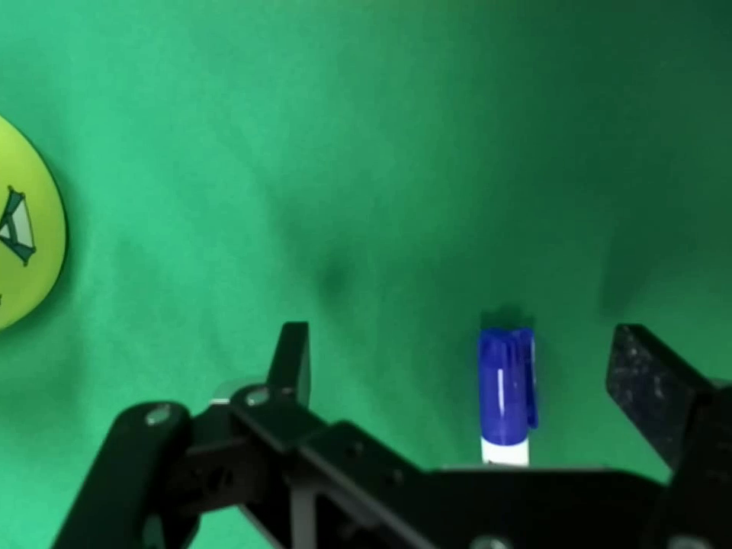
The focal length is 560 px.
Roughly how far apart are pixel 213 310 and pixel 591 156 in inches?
5.31

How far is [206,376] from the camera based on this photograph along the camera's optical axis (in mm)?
205

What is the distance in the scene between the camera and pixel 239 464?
0.114 meters

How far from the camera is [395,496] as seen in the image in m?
0.081

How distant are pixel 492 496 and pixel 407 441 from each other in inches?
4.90

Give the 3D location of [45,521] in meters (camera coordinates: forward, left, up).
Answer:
(0.228, 0.132, -0.102)

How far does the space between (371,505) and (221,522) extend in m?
0.169

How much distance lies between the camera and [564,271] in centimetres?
18.6

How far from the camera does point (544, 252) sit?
18.4 cm

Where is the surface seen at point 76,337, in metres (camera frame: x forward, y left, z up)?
(0.203, 0.106, -0.023)

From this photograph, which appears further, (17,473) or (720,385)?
(17,473)

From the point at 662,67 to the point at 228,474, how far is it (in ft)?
0.533

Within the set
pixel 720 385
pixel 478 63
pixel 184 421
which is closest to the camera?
pixel 184 421

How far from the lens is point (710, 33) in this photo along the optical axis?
162 mm

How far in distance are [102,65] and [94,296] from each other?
0.078 meters

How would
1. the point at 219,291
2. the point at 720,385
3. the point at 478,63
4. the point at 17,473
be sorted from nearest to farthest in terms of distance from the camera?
the point at 720,385, the point at 478,63, the point at 219,291, the point at 17,473

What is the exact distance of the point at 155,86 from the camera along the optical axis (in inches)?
6.91

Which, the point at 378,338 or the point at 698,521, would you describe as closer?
the point at 698,521

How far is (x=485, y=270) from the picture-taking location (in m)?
0.187

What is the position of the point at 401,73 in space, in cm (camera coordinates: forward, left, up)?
(17.0, -1.1, 6.1)

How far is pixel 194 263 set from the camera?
19.2cm

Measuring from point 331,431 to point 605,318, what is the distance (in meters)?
0.128

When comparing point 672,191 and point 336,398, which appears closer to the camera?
point 672,191
